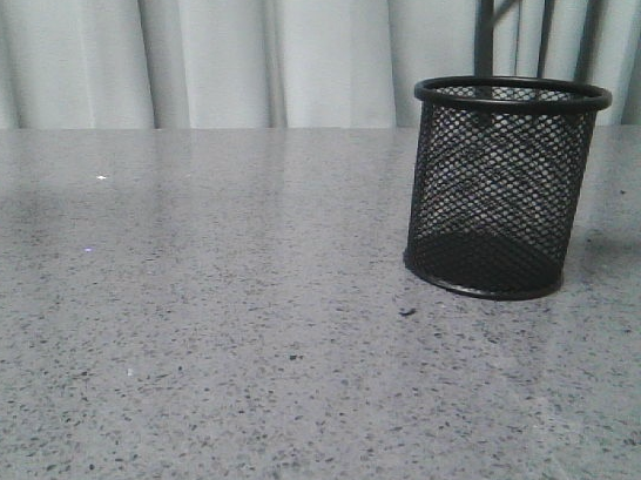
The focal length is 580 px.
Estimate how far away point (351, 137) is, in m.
0.67
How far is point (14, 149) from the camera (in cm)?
68.4
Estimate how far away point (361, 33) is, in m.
0.63
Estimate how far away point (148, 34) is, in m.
0.68
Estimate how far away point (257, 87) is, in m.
0.67
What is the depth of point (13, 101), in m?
0.68
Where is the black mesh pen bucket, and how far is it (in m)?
(499, 160), 0.261 m
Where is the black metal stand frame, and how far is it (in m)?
(487, 14), 0.743 m
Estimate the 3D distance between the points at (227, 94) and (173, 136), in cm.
10.0
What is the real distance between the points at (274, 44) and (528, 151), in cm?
49.9
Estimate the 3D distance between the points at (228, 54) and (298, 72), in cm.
8.2
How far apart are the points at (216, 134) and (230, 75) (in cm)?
6.8
